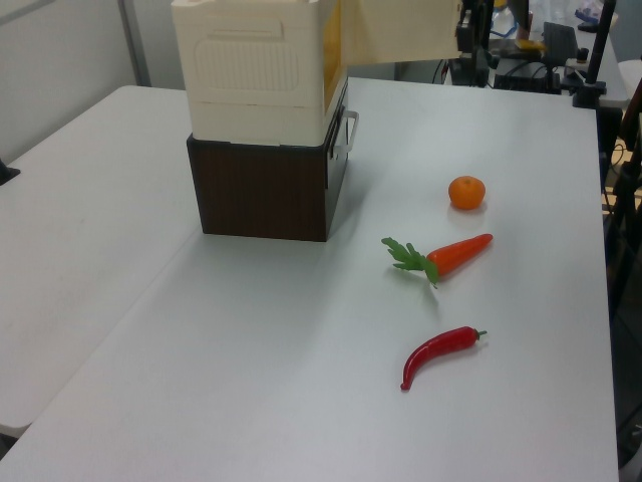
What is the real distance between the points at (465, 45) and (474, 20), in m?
0.043
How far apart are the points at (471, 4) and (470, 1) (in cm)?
0.5
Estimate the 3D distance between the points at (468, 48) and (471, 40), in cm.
2.0
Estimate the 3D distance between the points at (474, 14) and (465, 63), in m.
0.093
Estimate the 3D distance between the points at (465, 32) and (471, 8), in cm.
4.0
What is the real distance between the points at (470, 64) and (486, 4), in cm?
11.1
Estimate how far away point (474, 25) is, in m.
1.050
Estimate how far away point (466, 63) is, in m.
1.097
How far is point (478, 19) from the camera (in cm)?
104.6
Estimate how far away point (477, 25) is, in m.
1.051
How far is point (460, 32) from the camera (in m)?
1.030
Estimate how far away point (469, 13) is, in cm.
102.8
